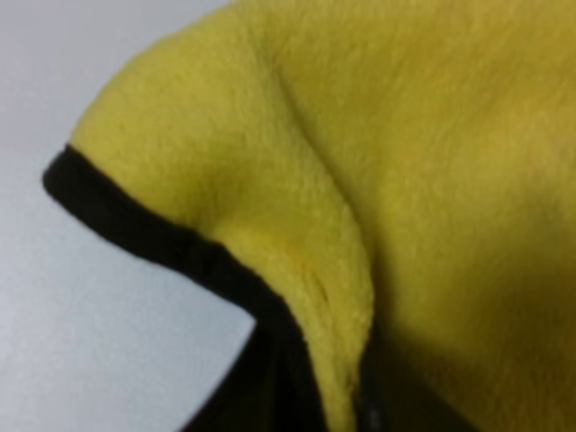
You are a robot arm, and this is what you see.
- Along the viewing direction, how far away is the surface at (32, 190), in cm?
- approximately 13 centimetres
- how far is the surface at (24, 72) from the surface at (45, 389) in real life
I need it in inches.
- approximately 3 inches
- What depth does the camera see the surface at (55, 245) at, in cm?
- approximately 12 centimetres
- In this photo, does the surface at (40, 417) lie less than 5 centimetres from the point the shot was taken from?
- no
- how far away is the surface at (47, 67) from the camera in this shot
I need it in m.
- approximately 0.13 metres
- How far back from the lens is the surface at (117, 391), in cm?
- approximately 12 centimetres
